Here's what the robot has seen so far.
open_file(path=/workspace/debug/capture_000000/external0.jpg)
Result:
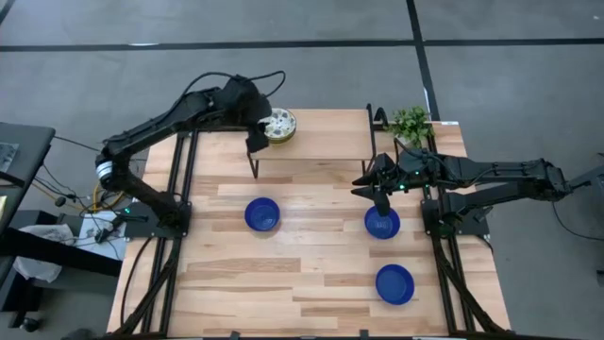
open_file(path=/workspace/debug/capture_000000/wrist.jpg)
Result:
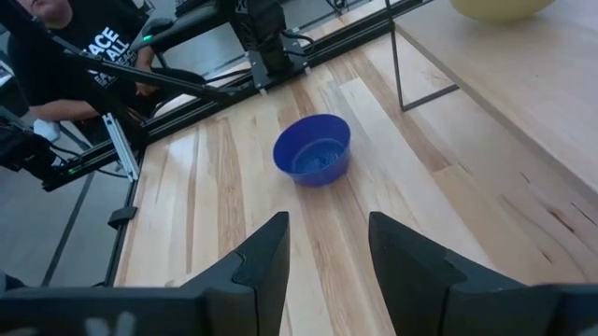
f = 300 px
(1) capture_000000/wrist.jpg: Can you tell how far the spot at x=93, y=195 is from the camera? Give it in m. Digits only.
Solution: 2.243
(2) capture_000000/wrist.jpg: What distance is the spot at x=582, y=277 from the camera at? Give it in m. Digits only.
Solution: 0.265
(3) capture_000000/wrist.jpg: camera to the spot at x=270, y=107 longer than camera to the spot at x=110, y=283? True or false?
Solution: True.
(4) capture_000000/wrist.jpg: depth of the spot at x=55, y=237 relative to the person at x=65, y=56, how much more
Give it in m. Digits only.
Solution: 1.528
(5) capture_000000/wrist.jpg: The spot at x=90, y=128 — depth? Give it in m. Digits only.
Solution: 1.450
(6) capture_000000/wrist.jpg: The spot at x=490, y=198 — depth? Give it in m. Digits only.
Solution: 0.339
